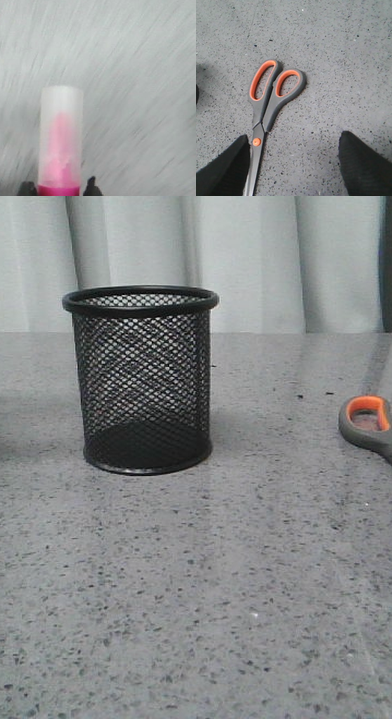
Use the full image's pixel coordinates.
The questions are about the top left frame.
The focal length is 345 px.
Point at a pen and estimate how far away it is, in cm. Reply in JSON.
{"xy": [59, 168], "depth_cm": 10.7}
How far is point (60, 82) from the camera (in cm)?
24.5
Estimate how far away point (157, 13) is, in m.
0.27
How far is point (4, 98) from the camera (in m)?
0.24
